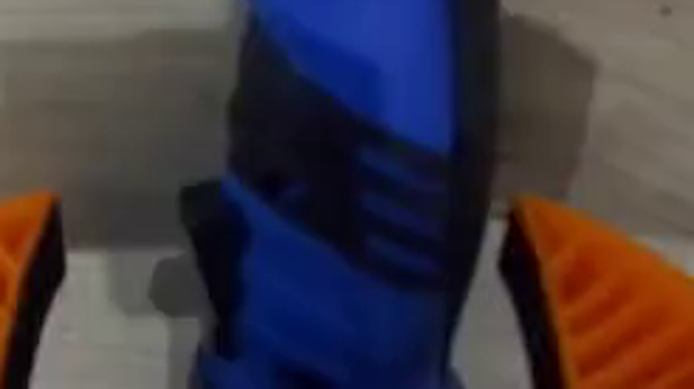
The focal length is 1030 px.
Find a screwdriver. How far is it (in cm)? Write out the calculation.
Pixel: (328, 249)
Edges: (200, 260), (467, 282)
Span in pixels = sqrt((467 - 200)**2 + (282 - 260)**2) = 268 px
Physical span ~ 5.1 cm
Depth = focal length * physical span / span in pixels = 1030 * 5.1 / 268 = 19.6 cm
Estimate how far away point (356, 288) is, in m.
0.188
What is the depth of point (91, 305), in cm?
20.5
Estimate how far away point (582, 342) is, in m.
0.149
